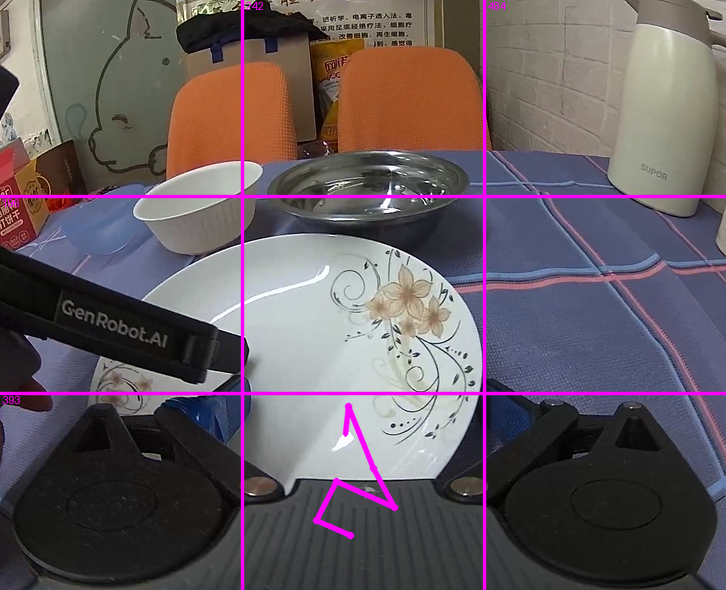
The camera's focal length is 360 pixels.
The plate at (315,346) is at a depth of 18 centimetres.
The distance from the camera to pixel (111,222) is 27 centimetres.
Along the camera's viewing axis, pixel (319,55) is 100 centimetres out.
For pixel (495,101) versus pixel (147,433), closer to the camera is pixel (147,433).
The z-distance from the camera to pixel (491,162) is 39 centimetres.
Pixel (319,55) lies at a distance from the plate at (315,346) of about 117 centimetres.
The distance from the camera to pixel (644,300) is 19 centimetres.
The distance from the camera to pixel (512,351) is 17 centimetres.
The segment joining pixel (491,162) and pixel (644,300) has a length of 26 centimetres.
